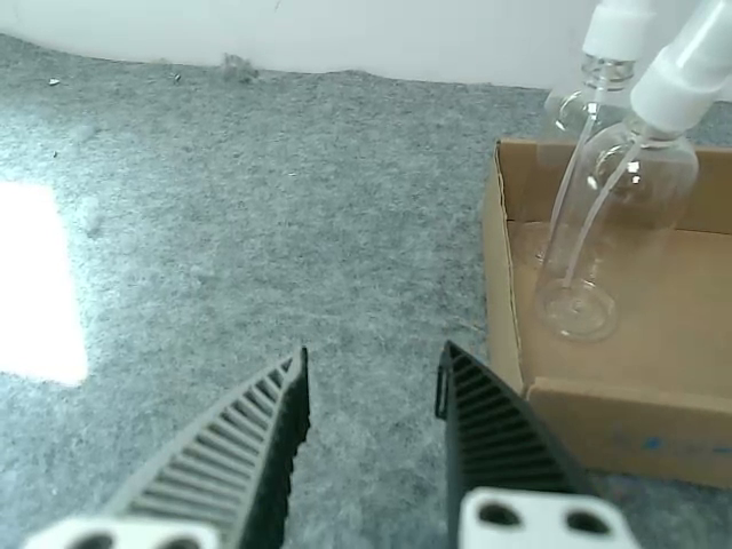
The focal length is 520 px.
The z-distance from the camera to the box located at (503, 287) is 0.213 metres.
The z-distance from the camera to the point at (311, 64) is 0.442 metres.
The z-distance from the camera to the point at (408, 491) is 0.198 metres.
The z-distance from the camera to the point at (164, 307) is 0.265 metres.
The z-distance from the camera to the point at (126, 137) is 0.378 metres.
